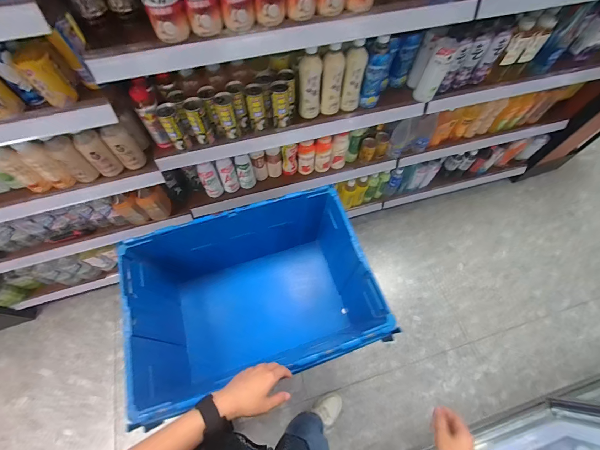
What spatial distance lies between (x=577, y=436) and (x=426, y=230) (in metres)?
0.918

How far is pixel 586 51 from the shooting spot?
994 mm

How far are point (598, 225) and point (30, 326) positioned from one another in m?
2.950

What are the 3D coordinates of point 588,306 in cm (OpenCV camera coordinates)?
(138.7, 39.4, 132.1)

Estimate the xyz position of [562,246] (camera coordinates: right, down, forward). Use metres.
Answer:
(1.384, 0.115, 1.448)

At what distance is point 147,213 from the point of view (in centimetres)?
102.0

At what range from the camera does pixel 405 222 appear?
1.513 metres

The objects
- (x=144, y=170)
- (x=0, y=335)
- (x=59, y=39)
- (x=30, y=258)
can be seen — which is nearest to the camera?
(x=59, y=39)

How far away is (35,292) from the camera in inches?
46.91

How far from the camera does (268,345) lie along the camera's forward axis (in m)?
0.910

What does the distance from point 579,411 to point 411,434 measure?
560mm

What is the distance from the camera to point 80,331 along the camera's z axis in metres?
1.259

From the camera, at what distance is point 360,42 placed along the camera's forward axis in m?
0.720

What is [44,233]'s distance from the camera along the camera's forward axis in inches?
38.79

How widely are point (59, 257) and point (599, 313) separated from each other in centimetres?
238.4

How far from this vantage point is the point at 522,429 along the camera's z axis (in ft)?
3.280

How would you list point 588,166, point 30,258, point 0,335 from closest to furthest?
1. point 30,258
2. point 0,335
3. point 588,166

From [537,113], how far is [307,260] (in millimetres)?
1241

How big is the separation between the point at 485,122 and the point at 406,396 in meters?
1.212

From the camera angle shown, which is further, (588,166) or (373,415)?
(588,166)

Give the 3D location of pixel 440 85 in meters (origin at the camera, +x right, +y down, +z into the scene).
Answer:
(0.455, -0.450, 0.889)

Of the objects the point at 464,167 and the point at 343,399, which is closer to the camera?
the point at 343,399

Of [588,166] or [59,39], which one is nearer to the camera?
[59,39]
